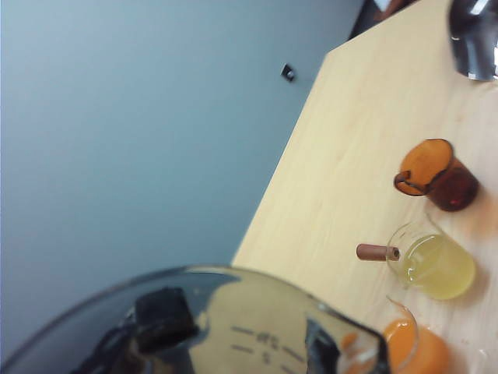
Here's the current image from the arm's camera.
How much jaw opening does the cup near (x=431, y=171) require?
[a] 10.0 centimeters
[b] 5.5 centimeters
b
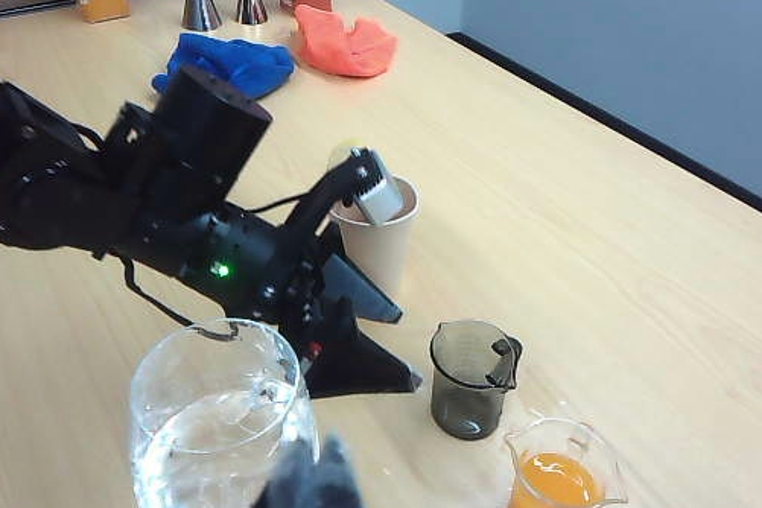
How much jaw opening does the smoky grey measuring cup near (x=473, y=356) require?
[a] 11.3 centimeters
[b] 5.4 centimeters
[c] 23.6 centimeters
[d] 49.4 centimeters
b
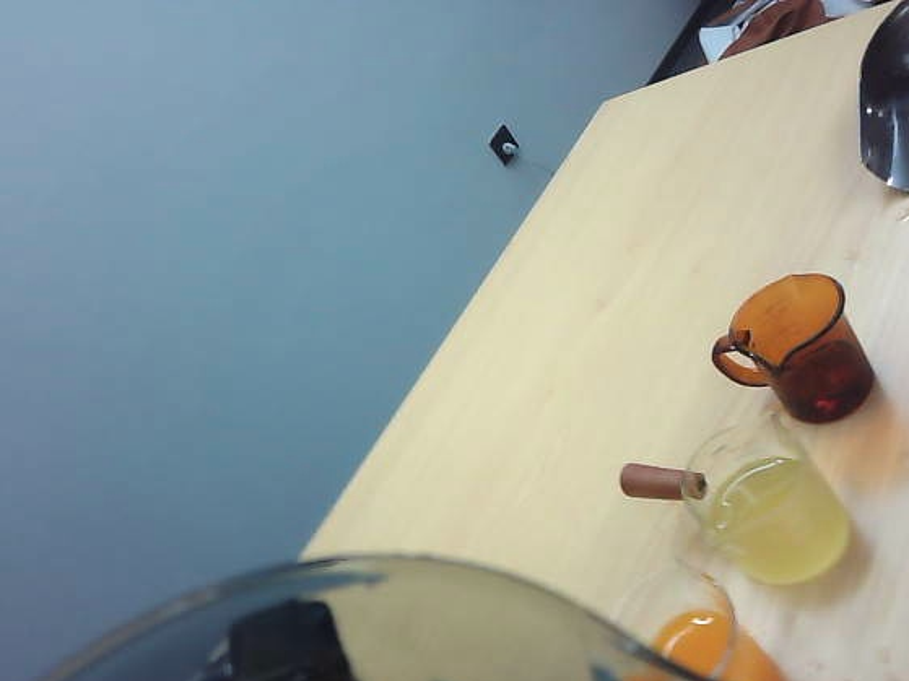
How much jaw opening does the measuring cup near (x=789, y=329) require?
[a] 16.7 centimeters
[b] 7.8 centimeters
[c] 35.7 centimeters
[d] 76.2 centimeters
b
